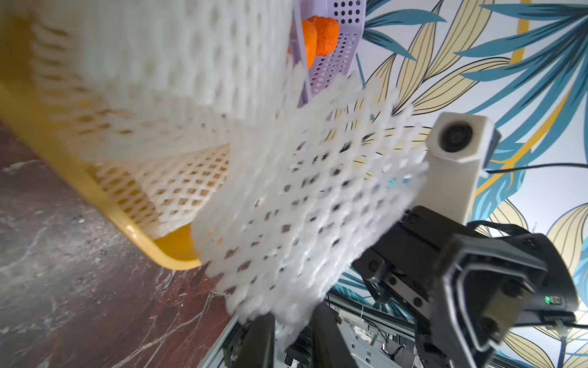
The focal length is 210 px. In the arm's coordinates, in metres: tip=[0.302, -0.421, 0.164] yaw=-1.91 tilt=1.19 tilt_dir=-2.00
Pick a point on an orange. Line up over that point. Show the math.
Orange: pixel (327, 24)
Where the gripper would land: (157, 243)
Offset right in the picture: about 0.346 m
Offset up in the picture: about 0.123 m
Picture right, in the arm's axes = (cos(yaw), sin(yaw)) = (cos(-1.91), sin(-1.91)) = (-0.333, -0.943)
Picture up, in the arm's axes = (-sin(yaw), cos(yaw)) = (0.943, -0.333)
Move = offset right * picture right + offset up * picture up = 0.346 * (-0.333, -0.943) + 0.123 * (0.943, -0.333) = (0.001, -0.367) m
Target = tip + move = (0.302, -0.421) + (0.001, -0.367) = (0.303, -0.788) m
Length of the move = sqrt(0.001^2 + (-0.367)^2) = 0.367 m
Lined up to begin with (within 0.02 m)? 0.367 >= 0.02, so no
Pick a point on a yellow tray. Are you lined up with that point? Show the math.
Yellow tray: pixel (172, 252)
Where the gripper would land: (157, 243)
Offset right in the picture: about 0.003 m
Offset up in the picture: about -0.009 m
Picture right, in the arm's axes = (cos(yaw), sin(yaw)) = (cos(-1.91), sin(-1.91)) = (-0.333, -0.943)
Picture up, in the arm's axes = (-sin(yaw), cos(yaw)) = (0.943, -0.333)
Move = offset right * picture right + offset up * picture up = 0.003 * (-0.333, -0.943) + (-0.009) * (0.943, -0.333) = (-0.009, 0.000) m
Target = tip + move = (0.302, -0.421) + (-0.009, 0.000) = (0.293, -0.421) m
Length of the move = sqrt((-0.009)^2 + 0.000^2) = 0.009 m
Lined up (within 0.02 m)? 0.009 < 0.02, so yes
